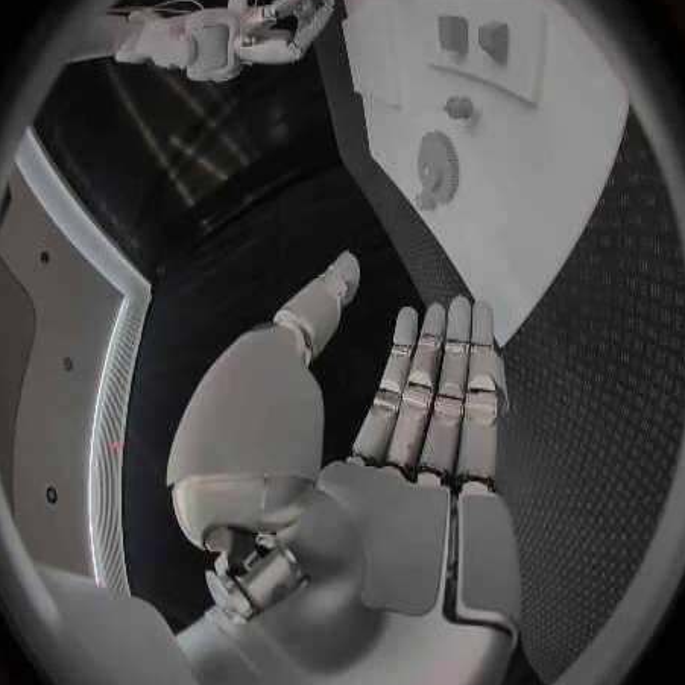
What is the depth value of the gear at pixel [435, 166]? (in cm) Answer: 16.8
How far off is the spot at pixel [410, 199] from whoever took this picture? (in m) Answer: 0.272
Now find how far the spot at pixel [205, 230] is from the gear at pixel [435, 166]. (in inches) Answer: 79.4
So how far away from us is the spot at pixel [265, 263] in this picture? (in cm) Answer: 114.9
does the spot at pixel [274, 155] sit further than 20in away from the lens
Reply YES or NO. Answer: YES
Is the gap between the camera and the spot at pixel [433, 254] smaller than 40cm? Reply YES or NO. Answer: YES
